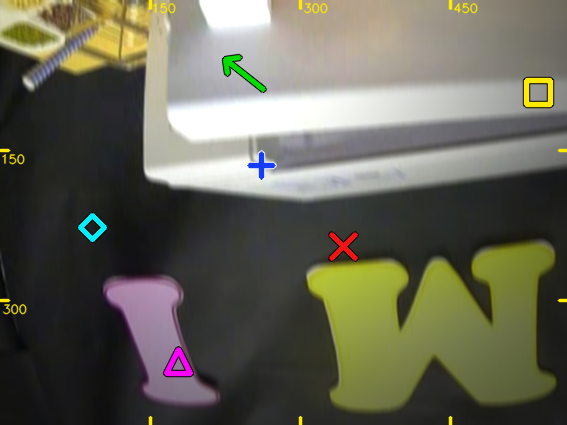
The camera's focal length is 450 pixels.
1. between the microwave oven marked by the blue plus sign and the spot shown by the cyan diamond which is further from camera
spot shown by the cyan diamond
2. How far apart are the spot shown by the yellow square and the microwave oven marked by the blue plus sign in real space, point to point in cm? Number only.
15
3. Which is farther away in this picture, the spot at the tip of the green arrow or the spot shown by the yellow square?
spot at the tip of the green arrow
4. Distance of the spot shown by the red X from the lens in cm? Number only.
62
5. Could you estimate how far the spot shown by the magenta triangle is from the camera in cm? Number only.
72
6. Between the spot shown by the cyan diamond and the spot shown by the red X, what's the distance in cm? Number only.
44
